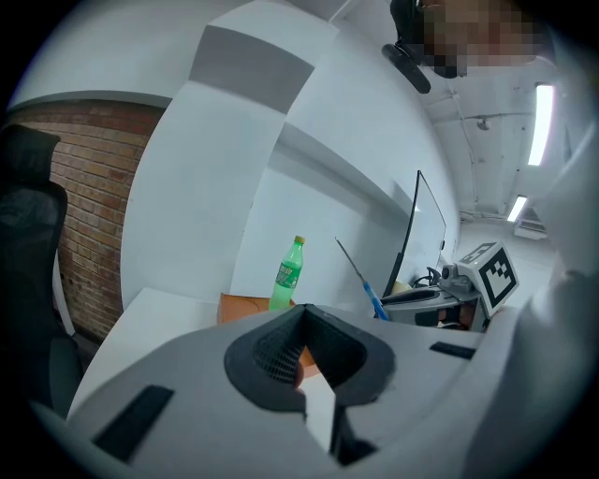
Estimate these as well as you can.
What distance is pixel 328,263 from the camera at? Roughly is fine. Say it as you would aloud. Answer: eighty-seven centimetres
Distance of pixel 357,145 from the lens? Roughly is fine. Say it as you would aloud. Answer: sixty-four centimetres
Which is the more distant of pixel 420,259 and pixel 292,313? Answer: pixel 420,259
